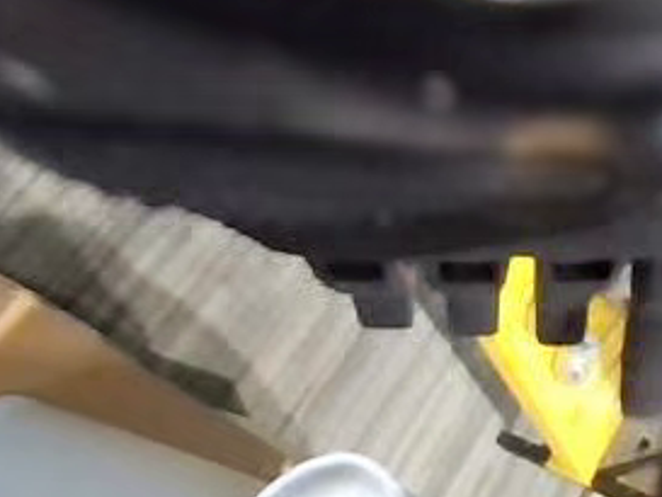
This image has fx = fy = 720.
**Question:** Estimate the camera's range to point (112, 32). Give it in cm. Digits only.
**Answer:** 5.7

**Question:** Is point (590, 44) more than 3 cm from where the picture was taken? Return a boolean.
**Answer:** true

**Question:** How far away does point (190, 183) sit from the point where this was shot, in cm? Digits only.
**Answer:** 6.7

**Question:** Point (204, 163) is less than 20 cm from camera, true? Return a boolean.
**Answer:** true

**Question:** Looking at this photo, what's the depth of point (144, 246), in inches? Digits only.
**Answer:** 32.9

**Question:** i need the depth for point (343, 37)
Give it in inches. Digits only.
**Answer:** 2.1

